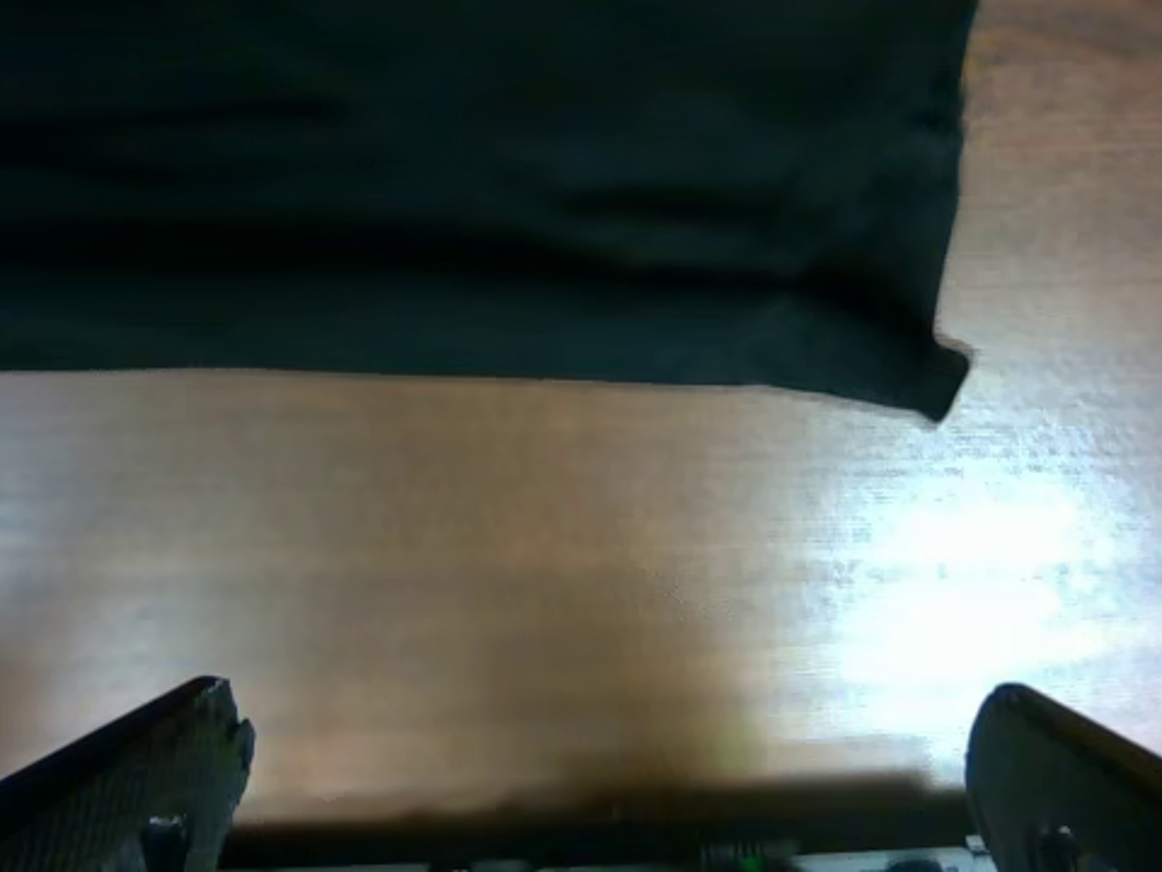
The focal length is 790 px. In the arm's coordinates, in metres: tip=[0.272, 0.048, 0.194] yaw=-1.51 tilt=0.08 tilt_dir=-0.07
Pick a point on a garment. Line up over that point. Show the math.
Garment: at (533, 190)
Going straight down, the gripper lands at: (603, 341)
Gap right in the image ≈ -0.024 m
Gap up in the image ≈ 0.052 m
Image right, in the arm's axes = (cos(yaw), sin(yaw)) = (cos(-1.51), sin(-1.51)) = (0.061, -0.998)
Image up, in the arm's axes = (-sin(yaw), cos(yaw)) = (0.998, 0.061)
Move = gap right × image right + gap up × image up = -0.024 × (0.061, -0.998) + 0.052 × (0.998, 0.061) = (0.050, 0.027) m
Goal = tip + move = (0.272, 0.048) + (0.050, 0.027) = (0.322, 0.075) m
Length of the move = √(0.050² + 0.027²) = 0.057 m
Lined up already (within 0.02 m)? 0.057 ≥ 0.02, so no
